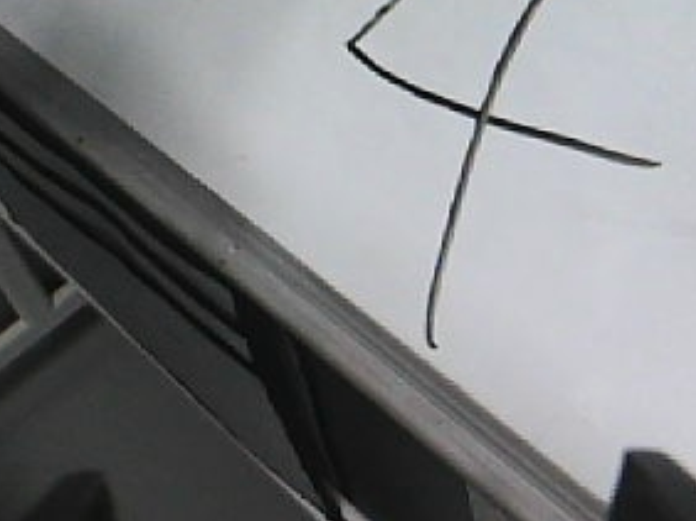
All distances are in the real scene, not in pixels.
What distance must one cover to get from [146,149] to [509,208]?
15.2 cm

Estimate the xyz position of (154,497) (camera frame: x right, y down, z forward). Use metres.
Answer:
(-0.218, 0.267, 1.376)

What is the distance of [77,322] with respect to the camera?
1.502 metres

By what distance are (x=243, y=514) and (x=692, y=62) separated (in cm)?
112.6

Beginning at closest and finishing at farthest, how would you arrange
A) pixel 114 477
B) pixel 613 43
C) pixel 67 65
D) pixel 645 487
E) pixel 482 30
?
pixel 645 487
pixel 613 43
pixel 482 30
pixel 67 65
pixel 114 477

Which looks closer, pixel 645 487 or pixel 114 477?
pixel 645 487

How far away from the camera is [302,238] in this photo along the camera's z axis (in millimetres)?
371

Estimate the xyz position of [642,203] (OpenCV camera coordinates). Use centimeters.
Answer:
(7.1, -1.4, 29.0)

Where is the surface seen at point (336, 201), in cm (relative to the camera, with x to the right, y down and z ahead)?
(-0.3, -1.8, 36.0)

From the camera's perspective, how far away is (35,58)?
1.503 feet

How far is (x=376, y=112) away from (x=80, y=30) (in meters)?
0.146

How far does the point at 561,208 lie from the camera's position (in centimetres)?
30.7

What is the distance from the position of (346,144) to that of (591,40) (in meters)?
0.087

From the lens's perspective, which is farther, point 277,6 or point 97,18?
point 97,18

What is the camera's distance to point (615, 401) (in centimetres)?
30.1

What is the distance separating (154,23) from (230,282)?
0.094 meters

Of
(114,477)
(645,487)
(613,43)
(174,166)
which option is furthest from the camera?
(114,477)

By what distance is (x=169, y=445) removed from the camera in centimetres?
140.9

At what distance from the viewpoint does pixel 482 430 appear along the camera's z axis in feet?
1.077

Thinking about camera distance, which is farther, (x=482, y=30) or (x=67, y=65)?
(x=67, y=65)

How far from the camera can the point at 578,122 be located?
0.986 ft

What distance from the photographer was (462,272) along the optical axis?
330 millimetres

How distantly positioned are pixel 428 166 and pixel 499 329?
0.050 meters
